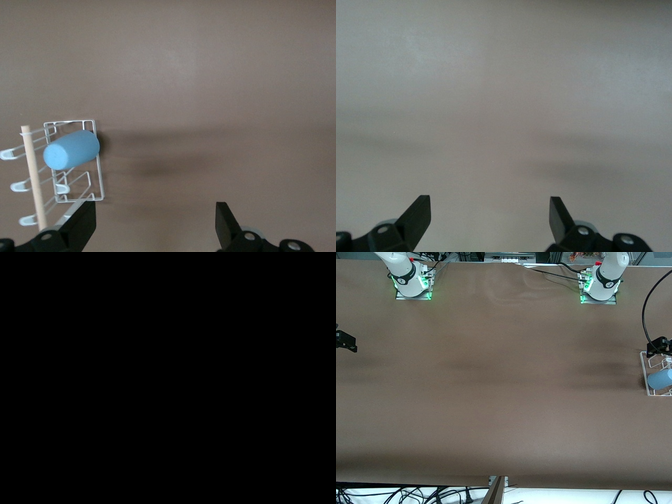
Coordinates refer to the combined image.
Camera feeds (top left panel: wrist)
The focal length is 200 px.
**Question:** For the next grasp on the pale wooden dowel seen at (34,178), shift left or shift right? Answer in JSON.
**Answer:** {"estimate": "left"}

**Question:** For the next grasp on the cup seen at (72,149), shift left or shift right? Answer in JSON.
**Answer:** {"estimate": "left"}

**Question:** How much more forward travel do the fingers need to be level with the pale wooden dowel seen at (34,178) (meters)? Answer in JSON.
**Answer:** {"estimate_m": 0.196}

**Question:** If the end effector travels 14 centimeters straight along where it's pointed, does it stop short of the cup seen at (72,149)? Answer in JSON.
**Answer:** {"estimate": true}

